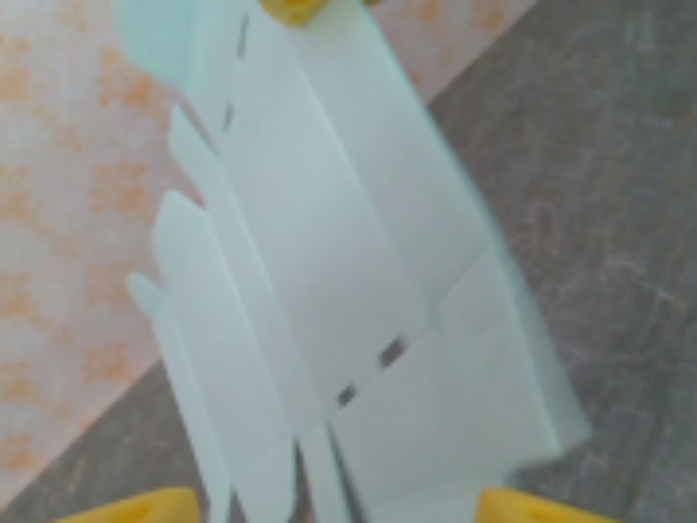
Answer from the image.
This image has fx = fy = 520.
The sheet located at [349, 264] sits 0.096 m from the gripper's fingertips.
